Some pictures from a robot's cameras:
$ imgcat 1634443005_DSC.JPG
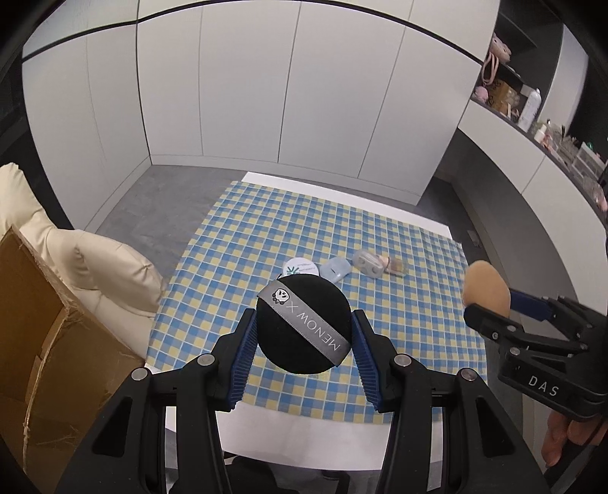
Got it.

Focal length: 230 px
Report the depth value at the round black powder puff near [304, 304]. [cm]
10.8 cm
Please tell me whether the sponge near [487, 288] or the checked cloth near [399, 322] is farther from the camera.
the checked cloth
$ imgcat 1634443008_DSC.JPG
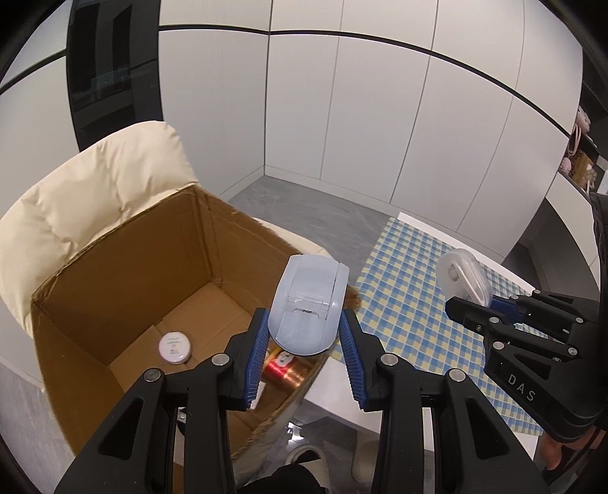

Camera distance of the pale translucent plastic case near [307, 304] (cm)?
11.9 cm
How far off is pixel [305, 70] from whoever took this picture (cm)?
102.7 cm
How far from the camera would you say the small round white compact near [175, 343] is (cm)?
33.2 cm
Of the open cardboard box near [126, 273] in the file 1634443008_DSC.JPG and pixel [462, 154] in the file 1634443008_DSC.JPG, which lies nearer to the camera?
the open cardboard box near [126, 273] in the file 1634443008_DSC.JPG
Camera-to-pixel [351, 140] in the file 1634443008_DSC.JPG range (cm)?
121.9 cm
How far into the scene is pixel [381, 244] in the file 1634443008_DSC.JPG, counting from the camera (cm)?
50.8 cm
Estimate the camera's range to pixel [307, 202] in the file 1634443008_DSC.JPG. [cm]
147.8 cm
